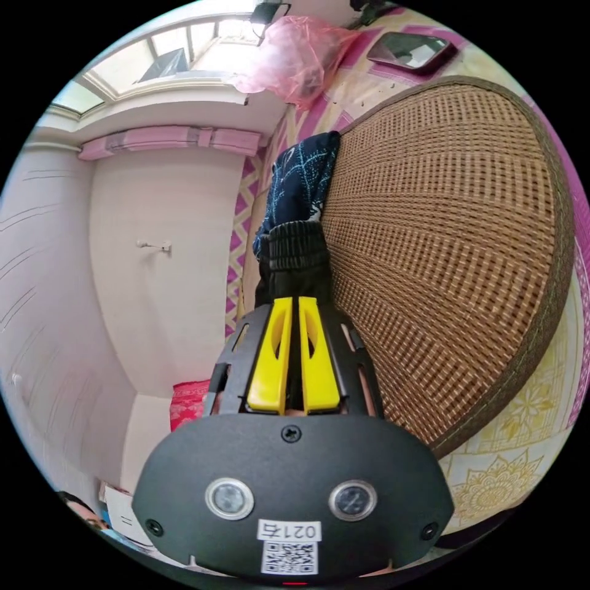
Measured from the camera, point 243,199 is 1712mm away.
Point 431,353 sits 133mm from the camera.
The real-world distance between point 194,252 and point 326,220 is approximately 2037mm.
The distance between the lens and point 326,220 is 340mm.
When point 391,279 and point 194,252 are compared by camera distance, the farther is point 194,252.
